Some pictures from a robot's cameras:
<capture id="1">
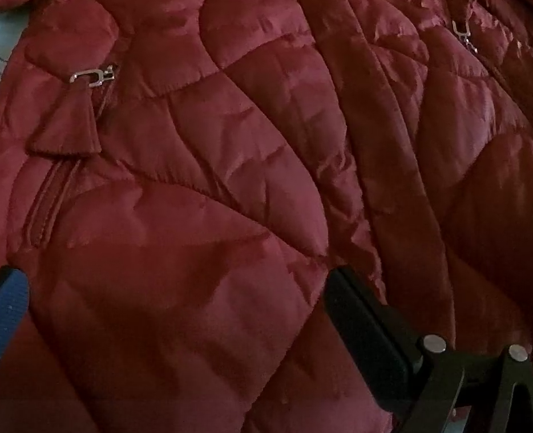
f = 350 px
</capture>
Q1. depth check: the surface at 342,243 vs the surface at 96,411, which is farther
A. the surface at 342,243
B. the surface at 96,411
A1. A

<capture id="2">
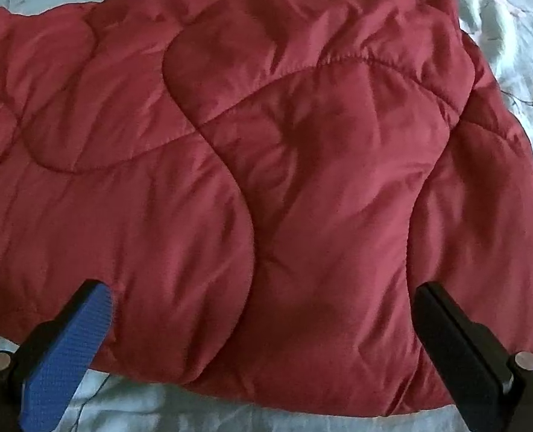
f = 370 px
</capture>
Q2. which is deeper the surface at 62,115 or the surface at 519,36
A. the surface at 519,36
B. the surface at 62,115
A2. A

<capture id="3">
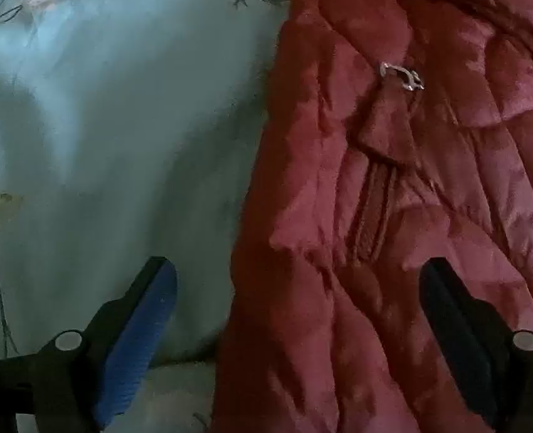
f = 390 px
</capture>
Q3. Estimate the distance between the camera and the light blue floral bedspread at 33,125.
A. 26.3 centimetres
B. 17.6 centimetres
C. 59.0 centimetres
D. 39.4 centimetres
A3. B

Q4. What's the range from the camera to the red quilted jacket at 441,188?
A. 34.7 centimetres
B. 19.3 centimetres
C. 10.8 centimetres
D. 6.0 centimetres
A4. B

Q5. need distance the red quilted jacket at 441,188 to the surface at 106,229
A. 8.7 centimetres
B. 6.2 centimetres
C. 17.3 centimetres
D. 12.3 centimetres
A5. C

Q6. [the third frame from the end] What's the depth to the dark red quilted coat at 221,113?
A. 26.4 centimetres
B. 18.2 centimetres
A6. B

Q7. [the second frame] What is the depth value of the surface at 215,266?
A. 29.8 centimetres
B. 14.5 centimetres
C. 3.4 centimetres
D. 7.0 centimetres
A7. B

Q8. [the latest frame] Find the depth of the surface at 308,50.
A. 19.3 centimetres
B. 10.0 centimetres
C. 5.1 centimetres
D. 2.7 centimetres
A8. A

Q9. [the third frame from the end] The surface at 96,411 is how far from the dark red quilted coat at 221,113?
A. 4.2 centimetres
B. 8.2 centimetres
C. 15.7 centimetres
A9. C

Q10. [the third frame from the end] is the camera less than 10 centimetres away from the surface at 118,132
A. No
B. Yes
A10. A

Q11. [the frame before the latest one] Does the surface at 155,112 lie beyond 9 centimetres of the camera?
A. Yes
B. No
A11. A

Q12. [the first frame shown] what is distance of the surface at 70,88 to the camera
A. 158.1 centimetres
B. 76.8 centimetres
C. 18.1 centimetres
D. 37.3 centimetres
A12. C

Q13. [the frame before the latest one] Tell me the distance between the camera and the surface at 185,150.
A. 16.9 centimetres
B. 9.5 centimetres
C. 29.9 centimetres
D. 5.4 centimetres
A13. A

